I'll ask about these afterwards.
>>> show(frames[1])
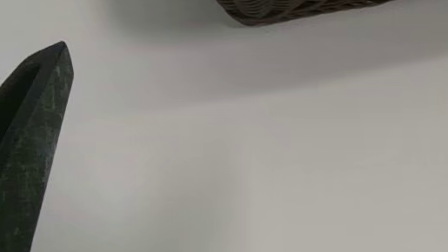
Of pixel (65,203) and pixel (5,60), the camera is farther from pixel (5,60).
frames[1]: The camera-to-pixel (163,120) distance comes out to 33.9 cm.
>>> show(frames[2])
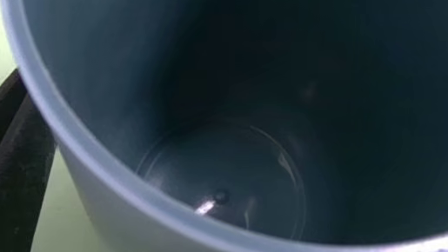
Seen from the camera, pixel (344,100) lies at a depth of 12.6 cm.
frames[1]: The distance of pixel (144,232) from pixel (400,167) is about 14.3 cm.
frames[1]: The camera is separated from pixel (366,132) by 31.5 cm.
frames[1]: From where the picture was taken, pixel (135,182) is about 32.4 cm away.
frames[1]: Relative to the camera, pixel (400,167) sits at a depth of 30.4 cm.
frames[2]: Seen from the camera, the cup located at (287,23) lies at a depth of 12.2 cm.
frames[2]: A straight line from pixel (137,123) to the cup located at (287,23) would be 4.2 cm long.
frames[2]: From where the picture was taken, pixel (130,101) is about 12.4 cm away.
